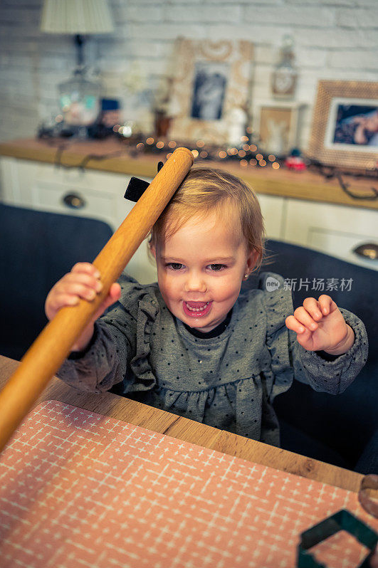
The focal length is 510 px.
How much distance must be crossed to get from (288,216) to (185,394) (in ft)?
2.82

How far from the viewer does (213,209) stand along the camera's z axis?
0.82m

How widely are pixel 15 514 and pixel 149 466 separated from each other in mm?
148

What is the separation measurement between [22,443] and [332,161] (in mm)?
1454

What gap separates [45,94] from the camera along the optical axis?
2505 millimetres

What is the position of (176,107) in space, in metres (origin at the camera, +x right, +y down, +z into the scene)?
(-0.05, -0.70, 2.04)

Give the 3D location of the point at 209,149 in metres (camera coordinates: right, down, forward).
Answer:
(0.07, -0.48, 1.83)

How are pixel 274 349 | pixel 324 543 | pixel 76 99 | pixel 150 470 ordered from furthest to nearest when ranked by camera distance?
pixel 76 99
pixel 274 349
pixel 150 470
pixel 324 543

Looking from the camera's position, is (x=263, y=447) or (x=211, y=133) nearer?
(x=263, y=447)

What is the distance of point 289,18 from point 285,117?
36 cm

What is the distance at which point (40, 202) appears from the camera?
202 cm

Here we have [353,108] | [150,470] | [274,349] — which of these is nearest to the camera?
[150,470]

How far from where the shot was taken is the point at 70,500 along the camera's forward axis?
1.77ft

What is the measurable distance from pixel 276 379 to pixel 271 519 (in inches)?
17.1

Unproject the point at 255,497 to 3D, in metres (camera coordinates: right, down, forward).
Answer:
(0.07, 0.23, 0.55)

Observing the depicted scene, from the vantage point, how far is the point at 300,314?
0.70 m

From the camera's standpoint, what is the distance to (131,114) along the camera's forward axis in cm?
228

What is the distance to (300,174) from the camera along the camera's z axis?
1.65m

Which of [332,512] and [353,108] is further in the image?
[353,108]

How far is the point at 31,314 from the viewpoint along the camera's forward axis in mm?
1342

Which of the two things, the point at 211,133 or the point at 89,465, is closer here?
the point at 89,465

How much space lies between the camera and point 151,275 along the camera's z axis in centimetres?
97

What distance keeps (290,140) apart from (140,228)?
1.42m
